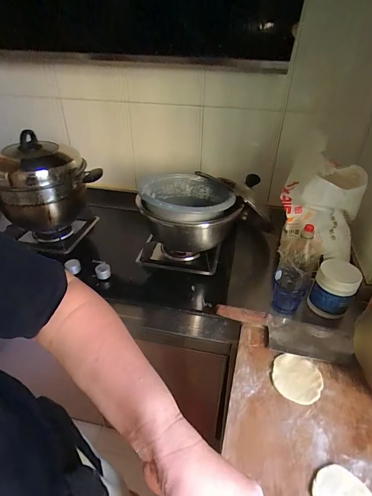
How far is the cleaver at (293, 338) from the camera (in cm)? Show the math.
Edge pixels: (218, 315), (353, 348)
Actual size ≈ 29.1 cm
Apparent size = sqrt((353 - 218)^2 + (348 - 315)^2) = 139 px
Focal length ≈ 300 px
Distance = focal length * actual size / apparent size = 300 * 29.1 / 139 = 62.8 cm
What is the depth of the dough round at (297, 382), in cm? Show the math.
Edge pixels: (271, 379), (323, 379)
Actual size ≈ 9.6 cm
Apparent size = 323 - 271 = 52 px
Distance = focal length * actual size / apparent size = 300 * 9.6 / 52 = 55.4 cm
